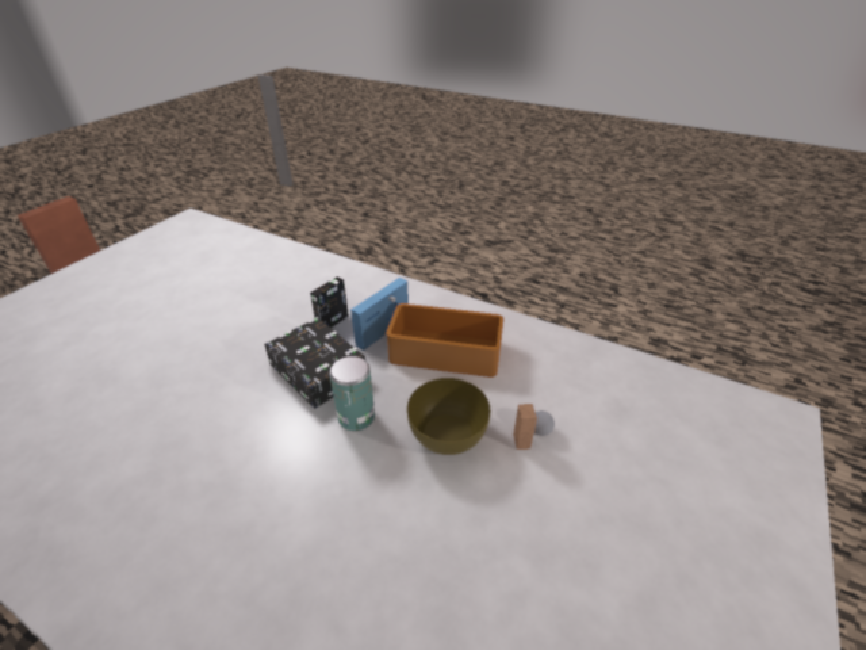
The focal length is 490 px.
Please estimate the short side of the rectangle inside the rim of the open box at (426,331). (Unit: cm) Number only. 9.4
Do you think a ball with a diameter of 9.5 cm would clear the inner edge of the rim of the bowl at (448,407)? Yes
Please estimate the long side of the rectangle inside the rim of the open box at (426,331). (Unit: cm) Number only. 20.4
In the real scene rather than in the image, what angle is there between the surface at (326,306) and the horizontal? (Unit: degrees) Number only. 90
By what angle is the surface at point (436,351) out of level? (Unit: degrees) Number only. 90
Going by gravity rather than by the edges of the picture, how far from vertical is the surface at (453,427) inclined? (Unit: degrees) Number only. 90
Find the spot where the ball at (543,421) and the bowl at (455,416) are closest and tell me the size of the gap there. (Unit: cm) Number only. 7.6
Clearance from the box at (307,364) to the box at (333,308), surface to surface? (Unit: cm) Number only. 1.1
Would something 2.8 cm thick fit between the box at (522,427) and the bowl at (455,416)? Yes
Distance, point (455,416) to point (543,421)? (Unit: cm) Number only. 15.5
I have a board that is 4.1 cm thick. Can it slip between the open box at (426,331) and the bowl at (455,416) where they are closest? Yes
